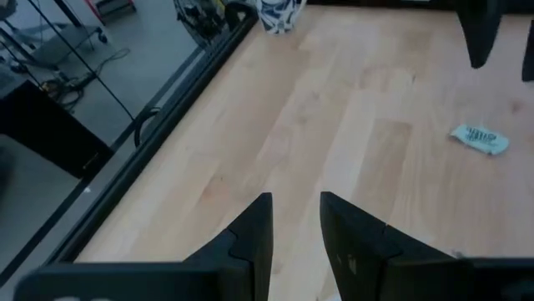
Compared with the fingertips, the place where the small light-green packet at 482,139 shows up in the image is higher.
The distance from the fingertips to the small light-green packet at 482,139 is 33.7cm.
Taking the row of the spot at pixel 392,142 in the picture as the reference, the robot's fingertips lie below it.
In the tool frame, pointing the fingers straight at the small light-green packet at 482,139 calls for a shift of 25.2cm to the right and 4.1cm down.
